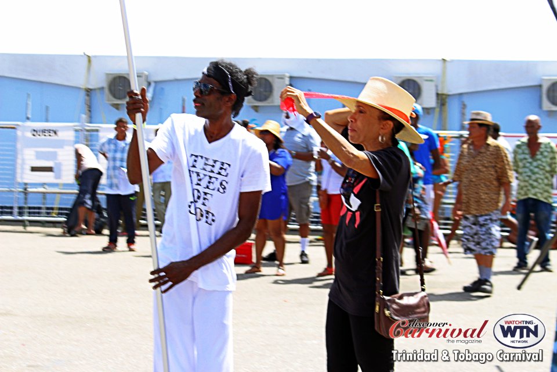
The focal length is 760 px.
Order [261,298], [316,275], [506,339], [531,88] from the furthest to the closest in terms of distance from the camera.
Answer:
[531,88] → [316,275] → [261,298] → [506,339]

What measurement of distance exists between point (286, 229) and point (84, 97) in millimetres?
6197

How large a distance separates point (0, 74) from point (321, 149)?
11.7 metres

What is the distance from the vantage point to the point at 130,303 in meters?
7.72

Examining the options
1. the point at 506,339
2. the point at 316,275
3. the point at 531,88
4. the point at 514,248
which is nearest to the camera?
the point at 506,339

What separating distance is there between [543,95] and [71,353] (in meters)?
12.4

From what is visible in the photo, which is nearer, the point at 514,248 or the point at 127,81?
the point at 514,248

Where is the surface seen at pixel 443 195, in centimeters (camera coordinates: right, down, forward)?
(295, 17, 1359)

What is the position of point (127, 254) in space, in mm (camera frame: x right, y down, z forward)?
(-2274, 1030, 11508)

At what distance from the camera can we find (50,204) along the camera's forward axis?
1529 cm

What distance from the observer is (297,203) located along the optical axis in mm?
10477

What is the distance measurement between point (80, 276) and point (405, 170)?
21.3ft

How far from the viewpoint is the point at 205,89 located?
12.5 ft

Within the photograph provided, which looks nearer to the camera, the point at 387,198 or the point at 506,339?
the point at 387,198

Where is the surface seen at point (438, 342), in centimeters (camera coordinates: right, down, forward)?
(133, 129, 632)

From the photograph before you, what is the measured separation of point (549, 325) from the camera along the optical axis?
23.0 ft

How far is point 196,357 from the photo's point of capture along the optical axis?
3.68 m

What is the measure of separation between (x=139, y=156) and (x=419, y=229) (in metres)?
6.01

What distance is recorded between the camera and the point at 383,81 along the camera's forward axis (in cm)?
390

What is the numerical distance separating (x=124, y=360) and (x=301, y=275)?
429cm

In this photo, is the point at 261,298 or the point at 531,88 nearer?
the point at 261,298

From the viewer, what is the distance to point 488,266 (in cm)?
827

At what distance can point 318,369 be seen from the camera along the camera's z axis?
5.50m
